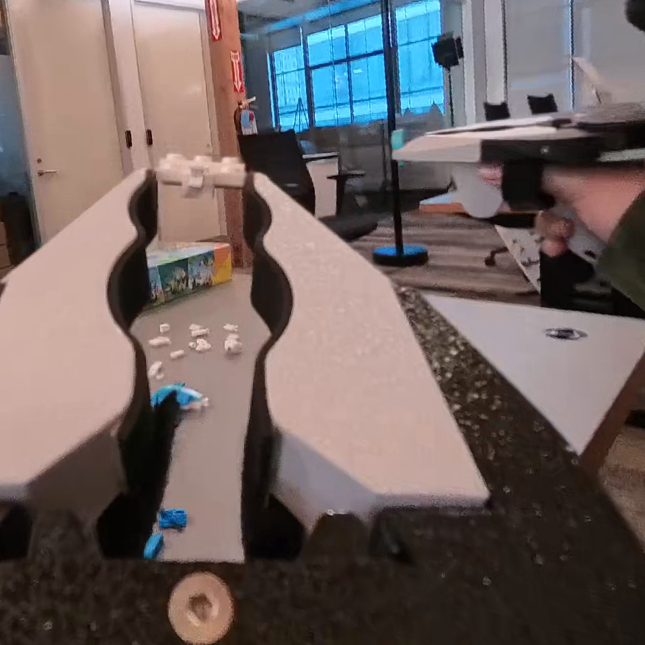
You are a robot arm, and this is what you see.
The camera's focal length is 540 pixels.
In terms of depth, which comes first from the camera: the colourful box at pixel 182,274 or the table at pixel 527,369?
Pretty sure it's the table.
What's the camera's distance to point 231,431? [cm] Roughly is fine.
About 43 centimetres from the camera.
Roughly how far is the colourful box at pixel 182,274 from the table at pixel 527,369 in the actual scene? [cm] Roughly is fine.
Roughly 48 centimetres.
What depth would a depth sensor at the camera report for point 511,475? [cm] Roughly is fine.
8 centimetres from the camera.
